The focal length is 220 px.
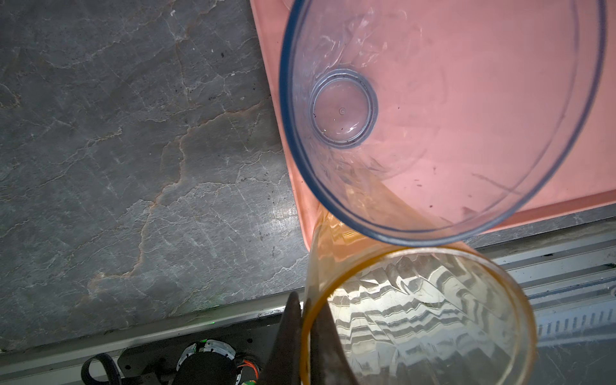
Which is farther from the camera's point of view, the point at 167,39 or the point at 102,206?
the point at 102,206

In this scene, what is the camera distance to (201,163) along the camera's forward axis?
19.9cm

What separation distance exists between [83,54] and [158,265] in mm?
185

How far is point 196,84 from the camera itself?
7.18 inches

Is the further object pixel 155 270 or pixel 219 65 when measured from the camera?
pixel 155 270

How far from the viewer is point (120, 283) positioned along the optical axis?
227 mm

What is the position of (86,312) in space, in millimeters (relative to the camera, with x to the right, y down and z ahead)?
(-241, 132, 234)

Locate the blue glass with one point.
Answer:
(433, 116)

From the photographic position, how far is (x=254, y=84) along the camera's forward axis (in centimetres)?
18.4

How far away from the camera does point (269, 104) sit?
0.621 ft

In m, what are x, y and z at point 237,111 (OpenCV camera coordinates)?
(-0.062, -0.059, 0.189)

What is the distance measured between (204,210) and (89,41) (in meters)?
0.15

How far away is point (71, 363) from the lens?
0.816ft

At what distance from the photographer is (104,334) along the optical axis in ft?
0.80

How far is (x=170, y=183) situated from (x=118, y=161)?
4.7cm

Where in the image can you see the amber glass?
(416,317)

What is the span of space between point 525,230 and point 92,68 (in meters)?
0.44

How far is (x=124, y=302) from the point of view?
233mm
